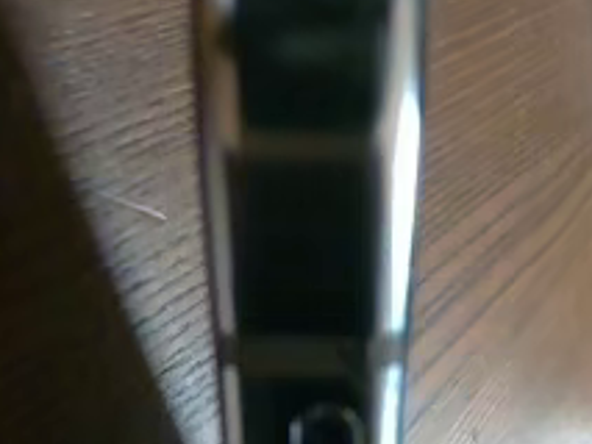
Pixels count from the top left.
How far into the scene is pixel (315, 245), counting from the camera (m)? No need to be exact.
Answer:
Somewhere near 0.05 m.
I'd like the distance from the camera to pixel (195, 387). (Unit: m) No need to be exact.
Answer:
0.13 m or so.
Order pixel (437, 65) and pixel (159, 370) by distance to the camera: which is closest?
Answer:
pixel (159, 370)
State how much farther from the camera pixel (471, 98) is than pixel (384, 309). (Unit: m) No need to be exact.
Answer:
The gap is 0.16 m.
